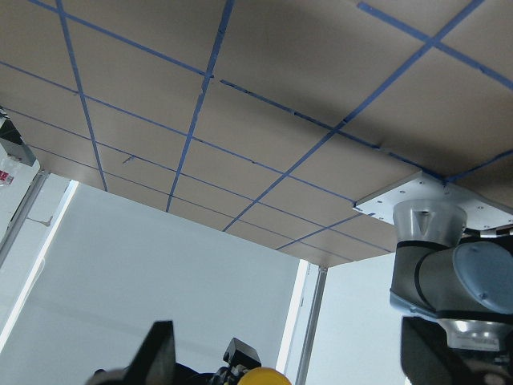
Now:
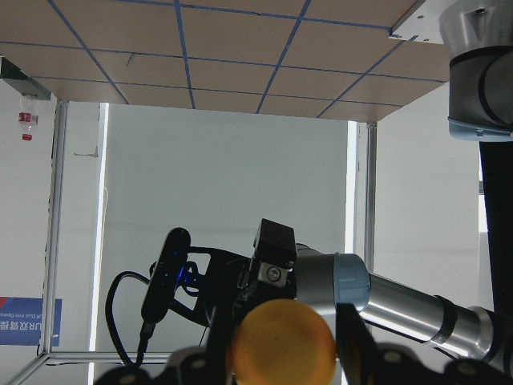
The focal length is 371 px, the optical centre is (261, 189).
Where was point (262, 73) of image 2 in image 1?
[240, 202]
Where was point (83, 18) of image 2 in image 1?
[104, 120]
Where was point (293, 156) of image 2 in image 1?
[243, 276]
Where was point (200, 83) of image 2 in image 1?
[182, 194]
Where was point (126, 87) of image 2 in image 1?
[111, 178]
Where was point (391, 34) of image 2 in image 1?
[355, 206]
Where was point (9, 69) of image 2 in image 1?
[9, 131]
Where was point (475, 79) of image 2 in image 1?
[415, 265]
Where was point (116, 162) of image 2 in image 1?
[66, 236]
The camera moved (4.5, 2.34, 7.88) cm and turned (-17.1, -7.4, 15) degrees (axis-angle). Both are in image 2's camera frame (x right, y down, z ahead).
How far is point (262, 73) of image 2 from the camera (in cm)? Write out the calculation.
Same point in image 1: (240, 202)
Lens distortion: small
With the camera's turn undone = (240, 202) rotated by (17.1, 7.4, -15) degrees = (277, 89)
Disparity in y = 89 − 73 = 16 px
Pixels from centre = 89 − 189 = -100 px
Depth = (focal length × move down − pixels from centre × move ahead) / disparity = (371 × 2.34 − (-100) × 7.88) / 16 = (868.14 − (-788)) / 16 = 1656.14 / 16 = 103.5 cm
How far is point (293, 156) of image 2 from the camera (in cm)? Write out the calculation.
Same point in image 1: (243, 276)
Lens distortion: small
With the camera's turn undone = (243, 276) rotated by (17.1, 7.4, -15) degrees = (299, 160)
Disparity in x = 299 − 293 = 6 px, too small to triangulate
Estimated depth ≈ 229.7 cm
